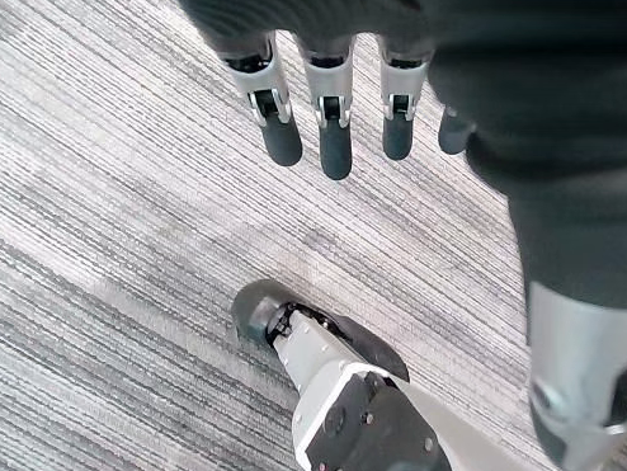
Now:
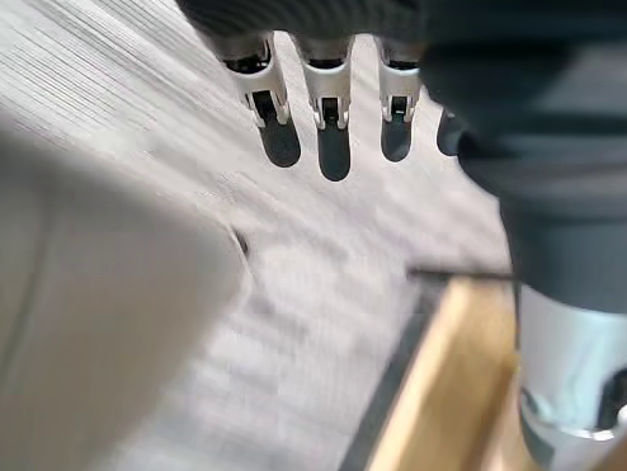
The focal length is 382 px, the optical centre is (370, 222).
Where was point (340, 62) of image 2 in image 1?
on the gripper
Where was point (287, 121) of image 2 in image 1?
on the gripper
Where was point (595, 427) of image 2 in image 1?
on the gripper
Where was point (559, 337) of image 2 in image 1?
on the gripper
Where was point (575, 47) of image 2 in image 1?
on the gripper
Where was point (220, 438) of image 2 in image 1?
out of view
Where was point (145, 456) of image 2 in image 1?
out of view
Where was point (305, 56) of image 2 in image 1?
on the gripper
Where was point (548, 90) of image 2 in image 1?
on the gripper
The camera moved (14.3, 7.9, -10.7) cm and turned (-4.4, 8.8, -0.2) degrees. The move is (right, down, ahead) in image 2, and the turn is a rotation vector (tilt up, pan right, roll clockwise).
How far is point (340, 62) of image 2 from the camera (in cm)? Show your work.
Match in image 1: it moves with the camera, so can't triangulate
Estimated depth ~ 12.6 cm
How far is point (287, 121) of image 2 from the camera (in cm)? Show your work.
Match in image 1: it moves with the camera, so can't triangulate
Estimated depth ~ 14.4 cm
